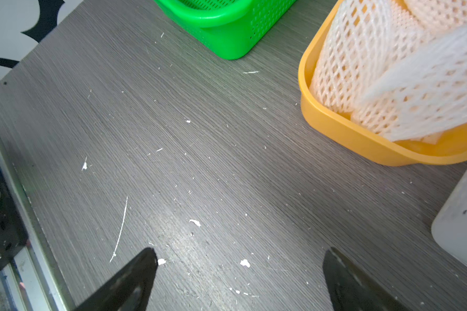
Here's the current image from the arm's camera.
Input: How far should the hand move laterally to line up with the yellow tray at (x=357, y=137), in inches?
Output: right: 4.2 in
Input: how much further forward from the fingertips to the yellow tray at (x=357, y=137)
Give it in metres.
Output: 0.093 m
